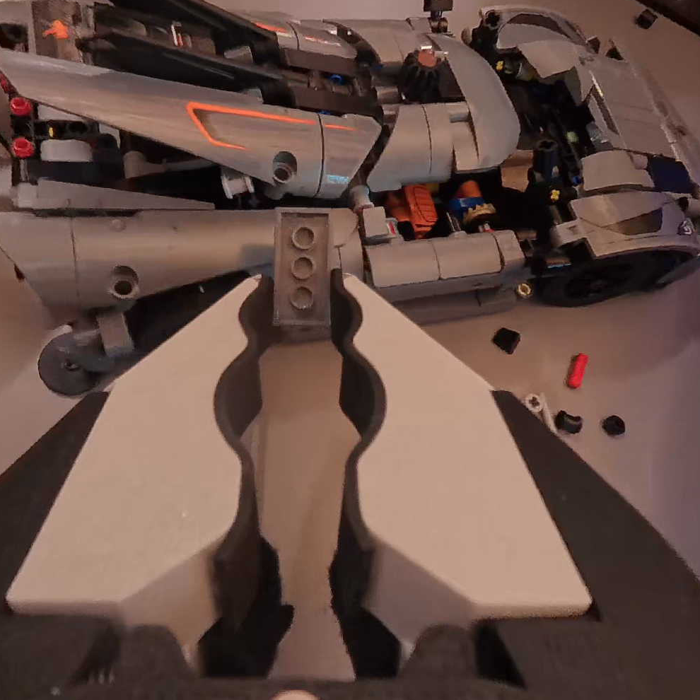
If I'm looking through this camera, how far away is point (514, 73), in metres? 0.239
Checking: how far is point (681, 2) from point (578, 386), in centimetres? 26.2
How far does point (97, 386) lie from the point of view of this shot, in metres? 0.199
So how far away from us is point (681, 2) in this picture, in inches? 13.6
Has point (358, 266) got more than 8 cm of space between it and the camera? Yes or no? Yes
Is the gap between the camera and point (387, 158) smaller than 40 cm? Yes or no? Yes
